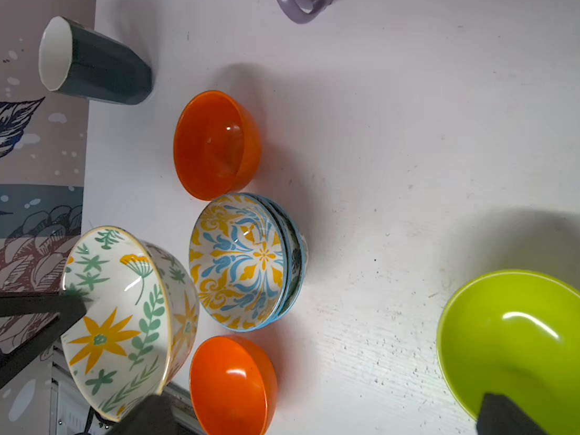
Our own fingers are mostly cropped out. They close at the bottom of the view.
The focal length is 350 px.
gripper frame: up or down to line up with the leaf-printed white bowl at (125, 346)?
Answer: down
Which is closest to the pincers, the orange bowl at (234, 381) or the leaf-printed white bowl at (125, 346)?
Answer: the leaf-printed white bowl
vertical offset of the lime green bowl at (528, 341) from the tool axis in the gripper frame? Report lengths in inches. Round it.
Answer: down by 5 inches
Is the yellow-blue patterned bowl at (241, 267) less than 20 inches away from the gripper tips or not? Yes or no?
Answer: yes
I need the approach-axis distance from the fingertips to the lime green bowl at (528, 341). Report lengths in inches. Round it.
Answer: 6 inches
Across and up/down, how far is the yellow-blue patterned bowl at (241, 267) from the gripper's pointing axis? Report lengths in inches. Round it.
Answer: left by 4 inches, down by 5 inches
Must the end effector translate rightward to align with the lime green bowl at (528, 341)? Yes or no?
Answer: yes
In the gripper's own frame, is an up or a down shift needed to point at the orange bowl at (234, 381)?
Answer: down
